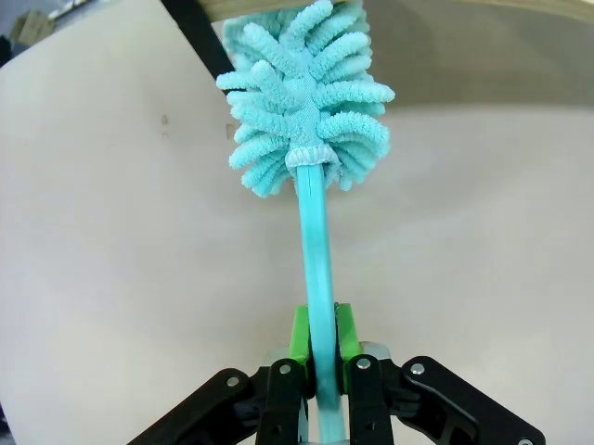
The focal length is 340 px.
1. From where the camera is, is point (292, 304) the more distant one compared to the duster at pixel (306, 102)? Answer yes or no.
yes
2. What's the range from the camera to point (583, 143)? (Unit: centimetres)
Somewhere near 22.8 centimetres.
3. The duster at pixel (306, 102) is how far from point (380, 140)? (Unit: centimetres)
It comes to 2.9 centimetres.
4. Please tell me the depth of point (342, 228) as seen from the camera. (Unit: centimetres)
24.1 centimetres, roughly.
5. Looking at this photo, is point (294, 114) or point (271, 343) farther from where the picture was taken?
Point (271, 343) is farther.
6. Quick one: point (162, 214) nearer the lens than point (380, 140)? Answer yes or no.
no
7. If you stretched a string from point (271, 343) straight to point (292, 304), how long would it be? (Unit: centimetres)
Looks like 3.4 centimetres.
